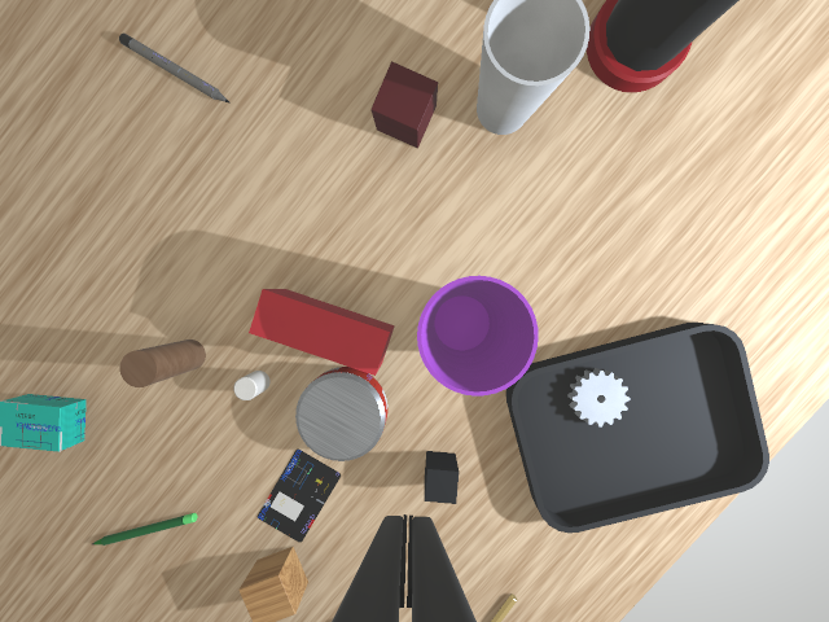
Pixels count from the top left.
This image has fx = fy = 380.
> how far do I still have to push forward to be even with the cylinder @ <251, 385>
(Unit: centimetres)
22.3 centimetres
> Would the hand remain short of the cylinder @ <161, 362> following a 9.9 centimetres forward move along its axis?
Yes
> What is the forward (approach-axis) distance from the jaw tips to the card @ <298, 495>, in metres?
0.254 metres
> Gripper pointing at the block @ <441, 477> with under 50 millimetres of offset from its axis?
No
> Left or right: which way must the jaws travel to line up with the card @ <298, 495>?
Left
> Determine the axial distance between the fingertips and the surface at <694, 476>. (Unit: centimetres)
24.3 centimetres
